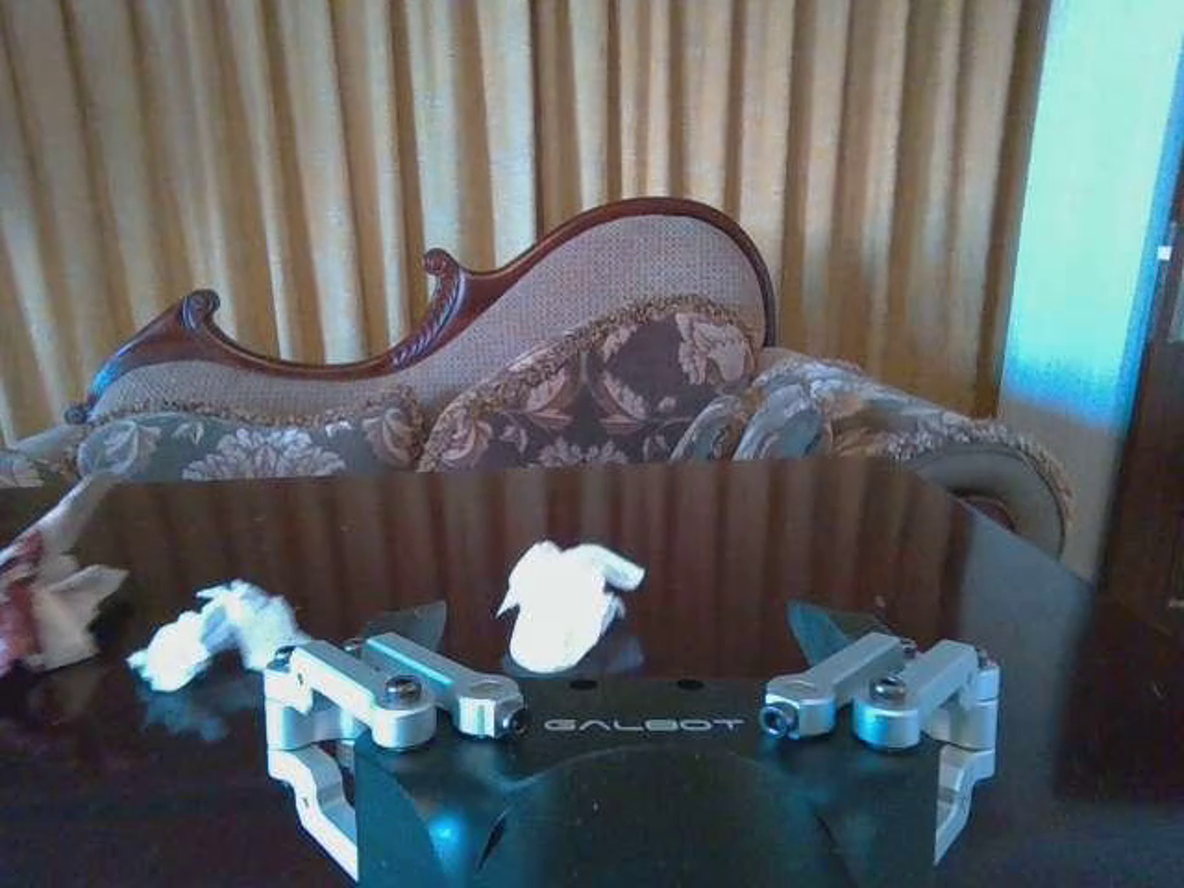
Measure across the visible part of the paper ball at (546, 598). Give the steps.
Actual size: about 5.7 cm
Edge pixels: (509, 578), (606, 632)
Size in pixels = sqrt((606 - 509)^2 + (632 - 578)^2) = 111 px
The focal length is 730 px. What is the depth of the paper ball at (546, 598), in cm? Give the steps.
Distance = focal length * actual size / size in pixels = 730 * 5.7 / 111 = 37.5 cm
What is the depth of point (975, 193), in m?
2.281
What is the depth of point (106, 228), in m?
2.110
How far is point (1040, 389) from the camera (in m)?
1.859
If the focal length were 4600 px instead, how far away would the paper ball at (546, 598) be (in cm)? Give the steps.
Distance = focal length * actual size / size in pixels = 4600 * 5.7 / 111 = 236.2 cm
